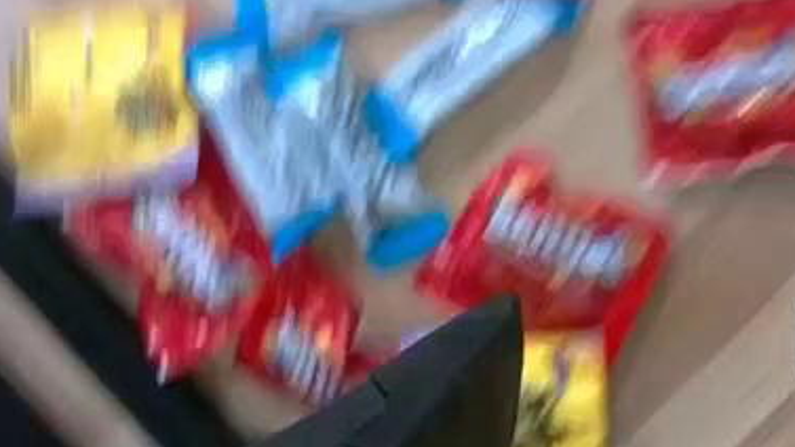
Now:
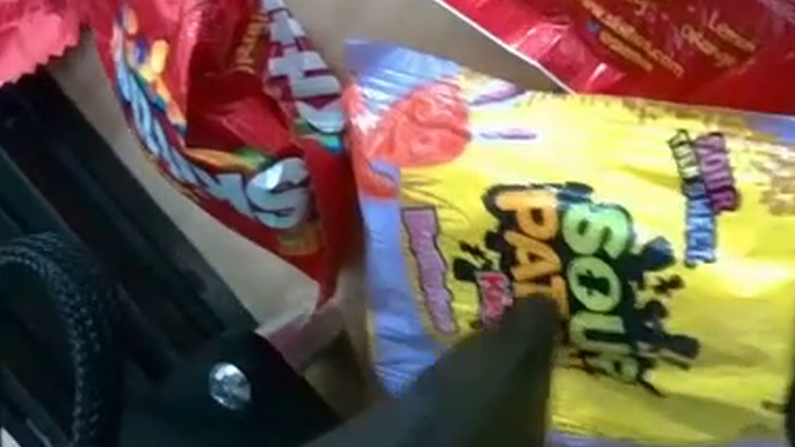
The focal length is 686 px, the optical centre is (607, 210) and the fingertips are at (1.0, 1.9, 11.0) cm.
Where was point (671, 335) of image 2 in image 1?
[548, 433]
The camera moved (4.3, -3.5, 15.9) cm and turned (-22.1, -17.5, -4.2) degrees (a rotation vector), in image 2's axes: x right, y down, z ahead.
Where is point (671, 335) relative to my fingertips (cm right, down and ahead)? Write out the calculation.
Match in image 1: (548, 433)
Lens distortion: small
Without the rotation = (548, 433) rotated by (22.1, 17.5, 4.2) degrees = (754, 164)
Shift in y = 164 - 335 = -171 px
Pixels from centre = 164 - 210 = -46 px
Depth = (focal length * move down - pixels from centre * move ahead) / shift = (686 * (-3.5) - (-46) * 15.9) / (-171) = (-2401 - (-731.4)) / (-171) = -1669.6 / (-171) = 9.8 cm
Right of the camera = (x - centre x) * depth / focal length = (671 - 607) * 9.8 / 686 = 0.9 cm
Down from the camera = (y - centre y) * depth / focal length = (335 - 210) * 9.8 / 686 = 1.8 cm
Offset = (right, down, depth) - fingertips = (0.9, 1.8, 9.8) - (1.0, 1.9, 11.0) = (-0.1, -0.1, -1.2) cm
Between the fingers? yes
